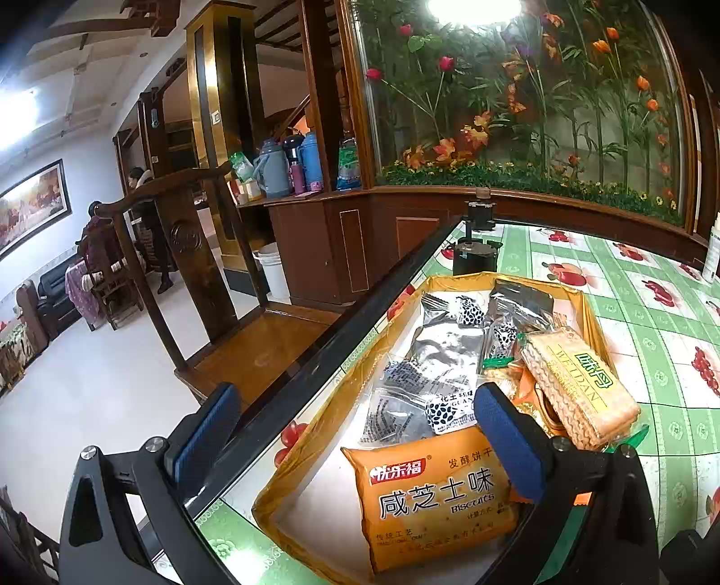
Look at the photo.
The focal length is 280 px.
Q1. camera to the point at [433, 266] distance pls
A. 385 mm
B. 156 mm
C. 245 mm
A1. A

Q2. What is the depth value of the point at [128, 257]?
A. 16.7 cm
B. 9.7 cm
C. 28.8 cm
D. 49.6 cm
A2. D

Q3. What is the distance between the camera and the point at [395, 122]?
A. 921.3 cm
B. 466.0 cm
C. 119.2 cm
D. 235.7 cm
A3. C

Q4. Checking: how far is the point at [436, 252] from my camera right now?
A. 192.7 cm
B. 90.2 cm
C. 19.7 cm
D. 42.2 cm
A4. D

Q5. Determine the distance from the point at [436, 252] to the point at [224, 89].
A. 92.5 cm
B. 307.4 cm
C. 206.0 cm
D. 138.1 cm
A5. C

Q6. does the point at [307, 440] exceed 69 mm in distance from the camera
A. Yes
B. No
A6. A

